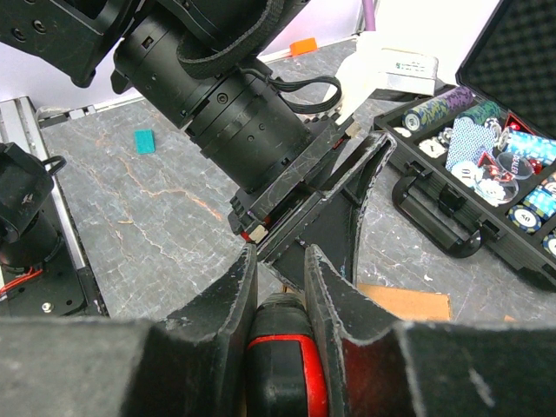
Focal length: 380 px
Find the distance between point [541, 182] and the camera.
Approximately 0.508 metres
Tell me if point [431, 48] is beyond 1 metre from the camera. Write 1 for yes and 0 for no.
0
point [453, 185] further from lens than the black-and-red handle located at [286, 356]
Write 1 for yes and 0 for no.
1
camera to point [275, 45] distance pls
Approximately 0.809 metres
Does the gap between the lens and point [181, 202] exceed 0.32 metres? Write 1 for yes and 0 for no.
1
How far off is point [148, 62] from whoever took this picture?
Approximately 0.196 metres
